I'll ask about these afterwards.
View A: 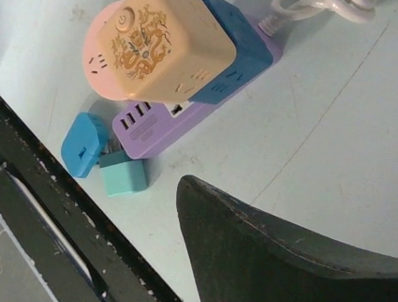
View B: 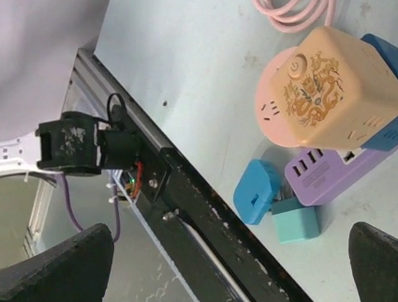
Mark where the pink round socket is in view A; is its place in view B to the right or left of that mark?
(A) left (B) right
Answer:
B
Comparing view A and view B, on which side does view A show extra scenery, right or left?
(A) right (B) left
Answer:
A
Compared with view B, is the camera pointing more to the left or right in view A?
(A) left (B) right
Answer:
B
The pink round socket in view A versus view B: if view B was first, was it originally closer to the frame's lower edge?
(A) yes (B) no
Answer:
A
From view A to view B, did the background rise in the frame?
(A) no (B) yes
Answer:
A
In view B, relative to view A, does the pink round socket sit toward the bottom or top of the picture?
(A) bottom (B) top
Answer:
A
